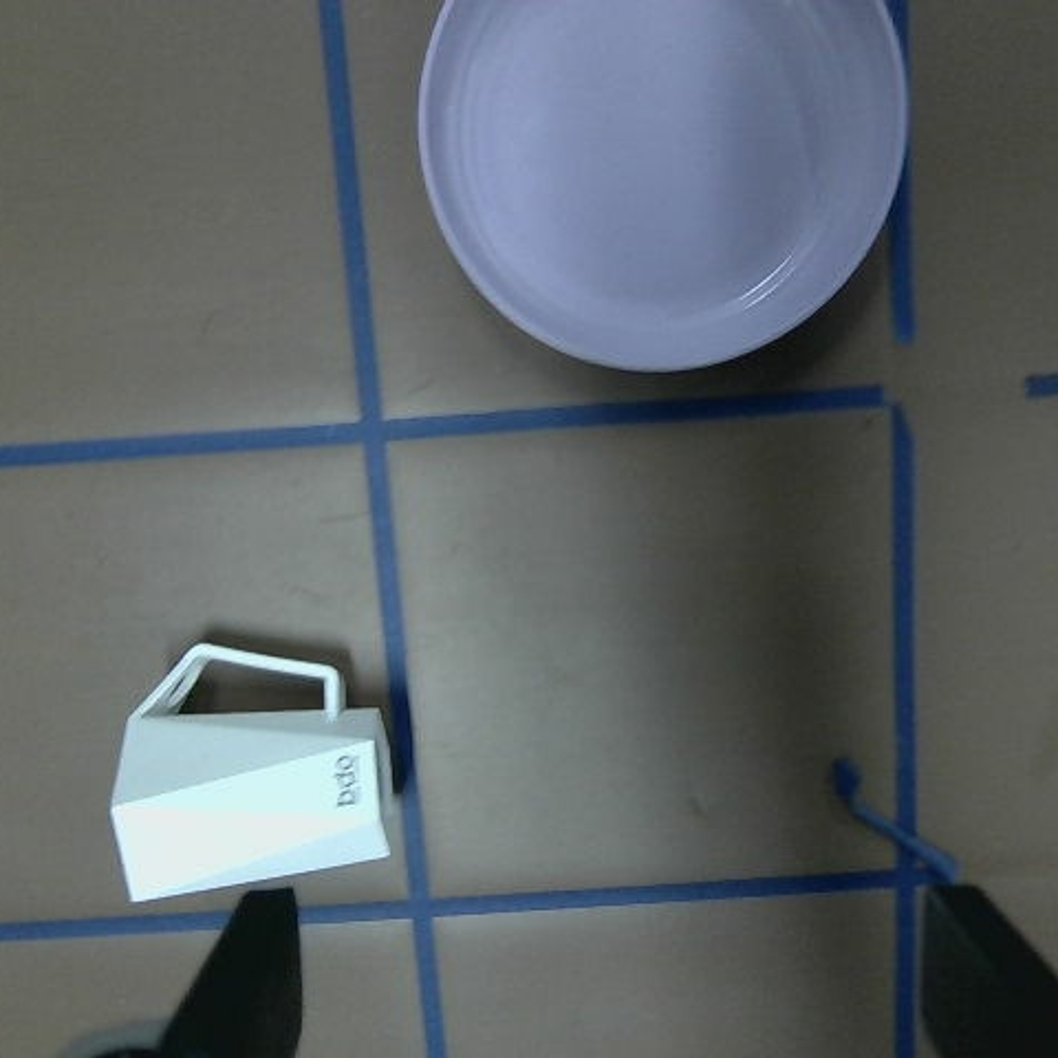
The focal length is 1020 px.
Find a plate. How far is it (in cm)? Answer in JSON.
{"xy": [660, 177], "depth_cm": 43.9}
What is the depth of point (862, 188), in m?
0.43
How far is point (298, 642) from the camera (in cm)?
47.9
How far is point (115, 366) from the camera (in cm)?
45.5
